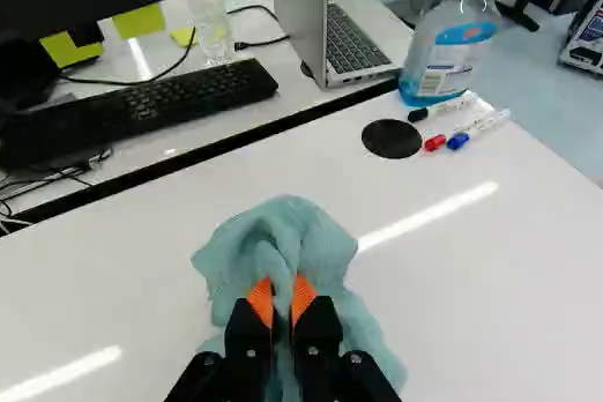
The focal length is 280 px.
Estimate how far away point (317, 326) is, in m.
0.130
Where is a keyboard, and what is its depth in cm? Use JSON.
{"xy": [52, 133], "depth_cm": 42.0}
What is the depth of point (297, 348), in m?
0.128
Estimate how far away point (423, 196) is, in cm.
36.9
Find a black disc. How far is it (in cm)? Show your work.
Pixel: (396, 139)
Opposite edges: (362, 135), (422, 143)
Size in the image = √((422 - 362)² + (143 - 135)²) = 61 px
Actual size ≈ 9.1 cm
Depth = focal length · actual size / size in the image = 280 · 9.1 / 61 = 41.8 cm
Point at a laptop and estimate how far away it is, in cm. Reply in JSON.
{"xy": [350, 39], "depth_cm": 53.4}
